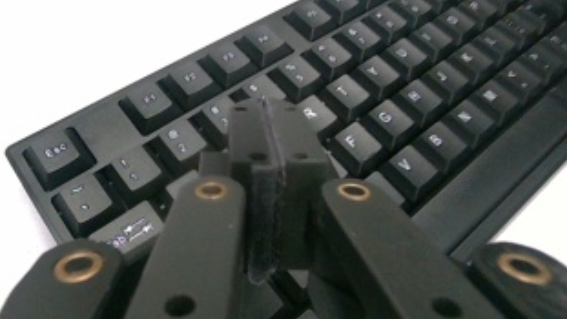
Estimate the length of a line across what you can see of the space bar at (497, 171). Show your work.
Physical size ≈ 1.5 cm
Opposite edges: (482, 156), (513, 187)
Size in pixels = sqrt((513 - 482)^2 + (187 - 156)^2) = 44 px
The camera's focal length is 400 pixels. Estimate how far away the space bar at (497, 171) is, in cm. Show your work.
Depth = focal length * physical size / size in pixels = 400 * 1.5 / 44 = 13.6 cm
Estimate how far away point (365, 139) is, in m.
0.15
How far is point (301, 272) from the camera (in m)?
0.12
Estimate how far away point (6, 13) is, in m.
0.19
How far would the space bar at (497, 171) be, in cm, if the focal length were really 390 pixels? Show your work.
Depth = focal length * physical size / size in pixels = 390 * 1.5 / 44 = 13.3 cm
